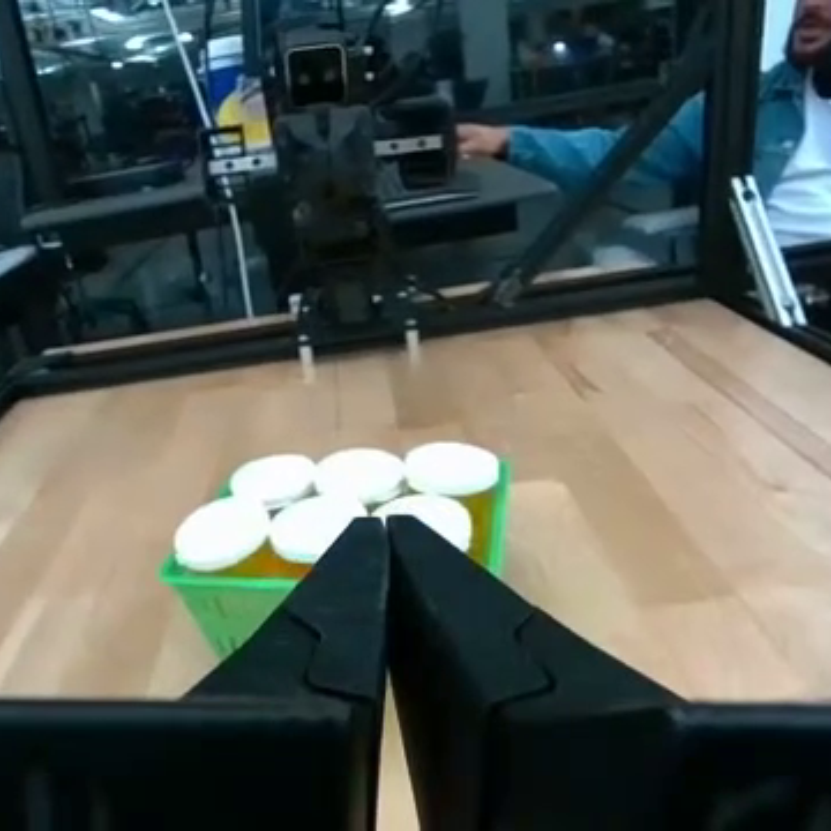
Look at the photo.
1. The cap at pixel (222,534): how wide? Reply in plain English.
4.4 cm
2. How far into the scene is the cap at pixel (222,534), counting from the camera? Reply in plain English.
Maybe 34.1 cm.
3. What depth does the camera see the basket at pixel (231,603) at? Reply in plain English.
About 32.7 cm from the camera.
